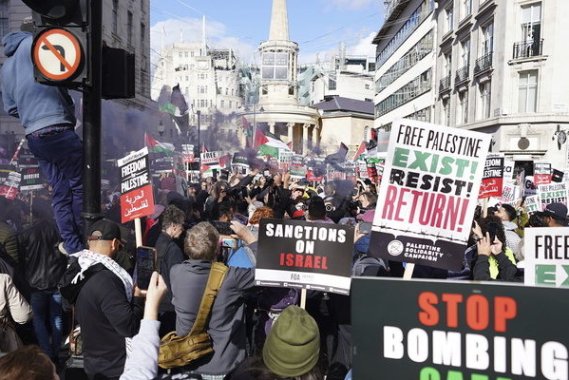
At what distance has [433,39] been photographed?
47108mm

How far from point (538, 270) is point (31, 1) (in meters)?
2.85

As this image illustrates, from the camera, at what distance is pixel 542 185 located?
439 inches

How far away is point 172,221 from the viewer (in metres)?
6.09

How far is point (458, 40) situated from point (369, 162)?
18.1 m

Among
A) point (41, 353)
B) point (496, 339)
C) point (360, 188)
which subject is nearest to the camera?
point (496, 339)

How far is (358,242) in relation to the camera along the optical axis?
19.7 ft

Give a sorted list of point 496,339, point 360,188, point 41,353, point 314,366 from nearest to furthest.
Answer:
point 496,339
point 41,353
point 314,366
point 360,188

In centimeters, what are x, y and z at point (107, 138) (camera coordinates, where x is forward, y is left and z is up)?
(2736, 887, 257)

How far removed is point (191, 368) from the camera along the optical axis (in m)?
4.28

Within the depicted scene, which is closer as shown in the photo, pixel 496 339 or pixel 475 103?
pixel 496 339

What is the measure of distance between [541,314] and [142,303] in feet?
11.2

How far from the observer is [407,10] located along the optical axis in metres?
58.6

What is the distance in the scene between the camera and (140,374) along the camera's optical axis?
2374 millimetres

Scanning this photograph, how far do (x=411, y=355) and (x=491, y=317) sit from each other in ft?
1.03

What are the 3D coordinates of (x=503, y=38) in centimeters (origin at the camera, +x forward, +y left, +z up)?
(3102, -1260, 866)

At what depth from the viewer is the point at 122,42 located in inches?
1560

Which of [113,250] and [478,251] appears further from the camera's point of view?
[478,251]

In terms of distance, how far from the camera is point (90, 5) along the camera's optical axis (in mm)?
2746

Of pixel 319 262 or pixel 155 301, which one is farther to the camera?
pixel 319 262

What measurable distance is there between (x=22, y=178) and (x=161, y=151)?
1056 cm

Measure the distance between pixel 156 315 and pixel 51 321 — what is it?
179 inches

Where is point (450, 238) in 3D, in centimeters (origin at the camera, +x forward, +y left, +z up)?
(373, -116, -34)
